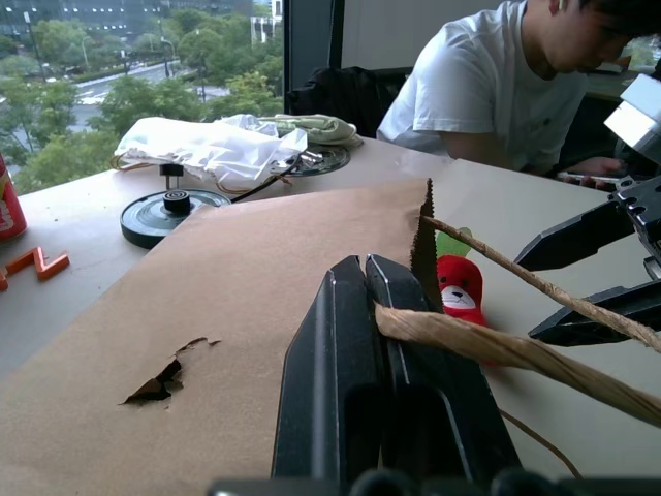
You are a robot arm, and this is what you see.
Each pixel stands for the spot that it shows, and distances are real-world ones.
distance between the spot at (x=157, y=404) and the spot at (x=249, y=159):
46.0 centimetres
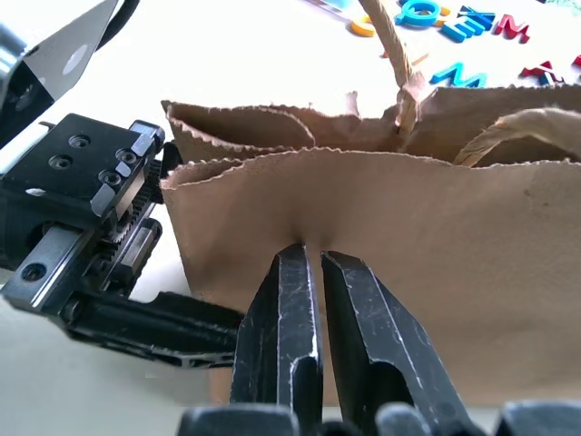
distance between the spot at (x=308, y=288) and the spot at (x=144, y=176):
9.4 centimetres
